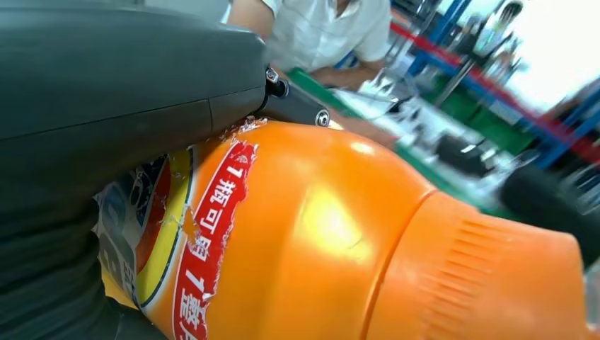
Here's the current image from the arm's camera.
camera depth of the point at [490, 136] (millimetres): 1616
